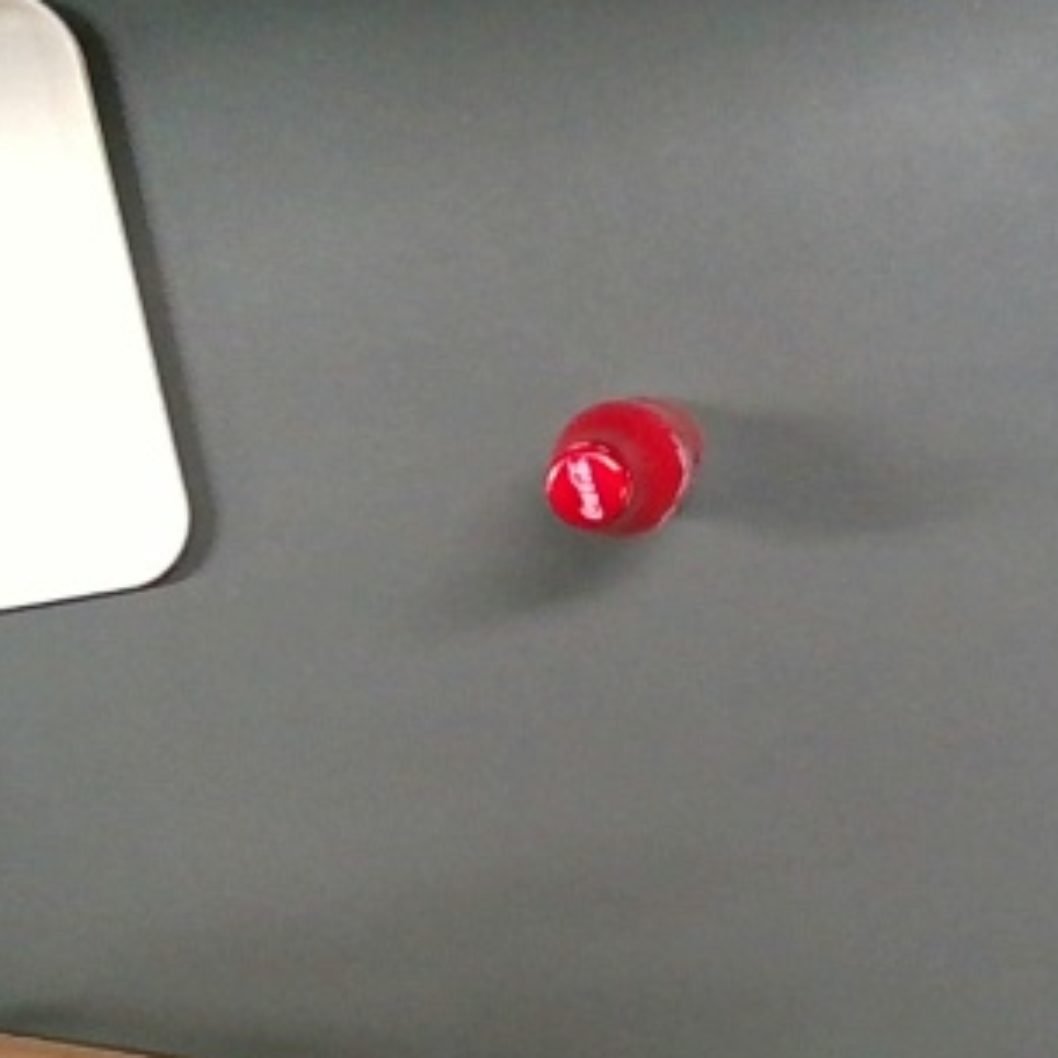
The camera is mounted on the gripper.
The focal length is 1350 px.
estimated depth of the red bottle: 467 mm.
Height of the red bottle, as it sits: 147 mm.
